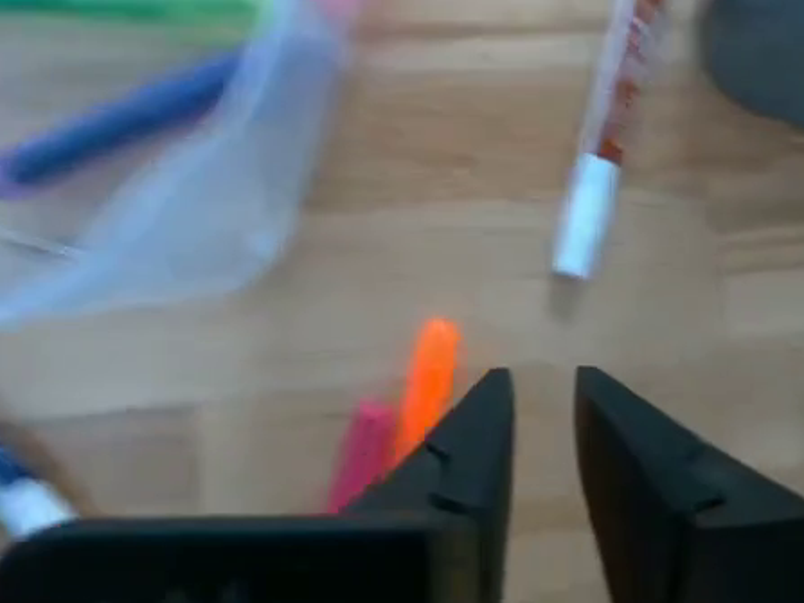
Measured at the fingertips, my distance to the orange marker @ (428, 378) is 46 mm.
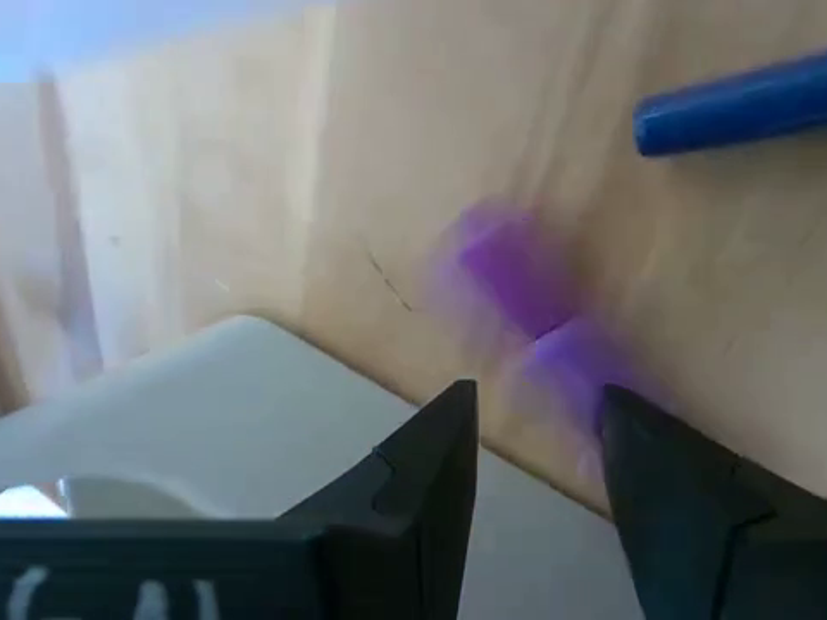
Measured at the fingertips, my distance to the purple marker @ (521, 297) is 27 mm.
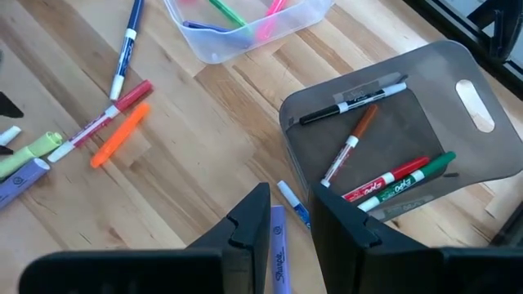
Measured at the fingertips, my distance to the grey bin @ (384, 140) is 239 mm.
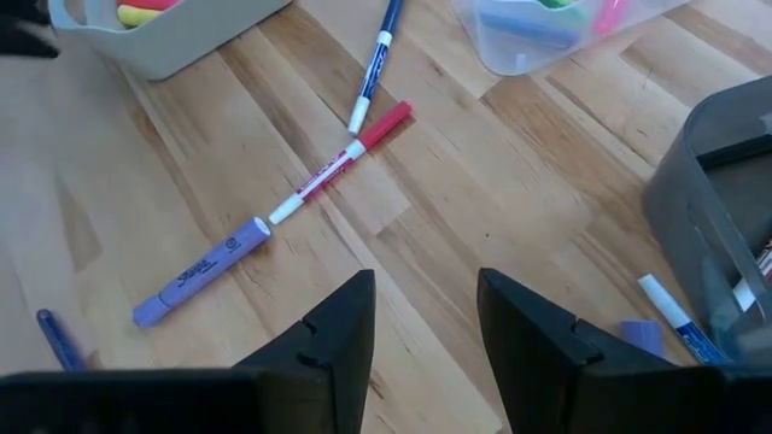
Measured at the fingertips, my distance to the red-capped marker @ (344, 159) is 200 mm.
